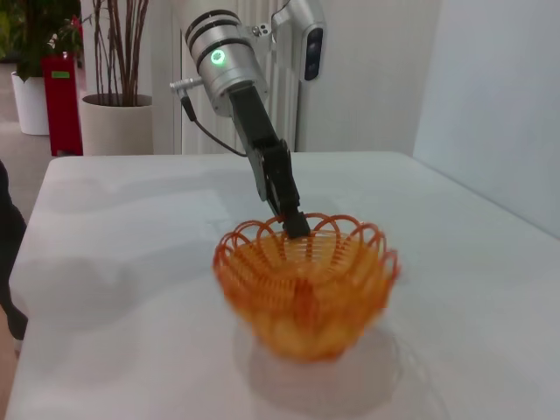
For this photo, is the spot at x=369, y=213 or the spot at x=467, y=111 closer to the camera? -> the spot at x=369, y=213
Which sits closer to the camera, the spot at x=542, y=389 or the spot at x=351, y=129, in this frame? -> the spot at x=542, y=389
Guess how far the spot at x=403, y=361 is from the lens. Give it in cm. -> 40.4 centimeters
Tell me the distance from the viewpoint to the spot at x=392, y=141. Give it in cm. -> 103.2 centimeters
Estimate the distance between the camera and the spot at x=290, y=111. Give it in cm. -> 158.9 centimeters
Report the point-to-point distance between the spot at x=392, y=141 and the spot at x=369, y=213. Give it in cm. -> 39.0 centimeters
